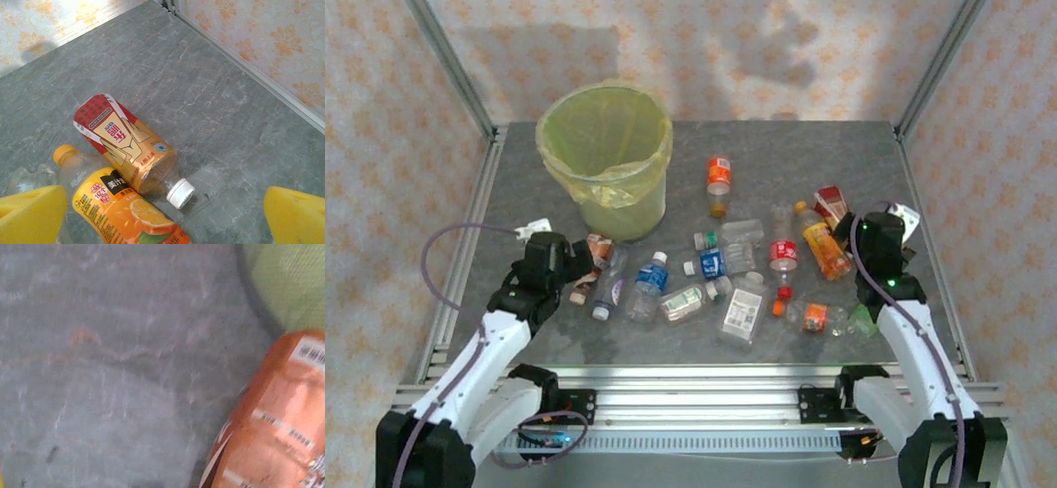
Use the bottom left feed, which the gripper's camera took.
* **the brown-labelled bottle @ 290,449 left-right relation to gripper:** Right.
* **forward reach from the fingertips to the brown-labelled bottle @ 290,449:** 6 centimetres.
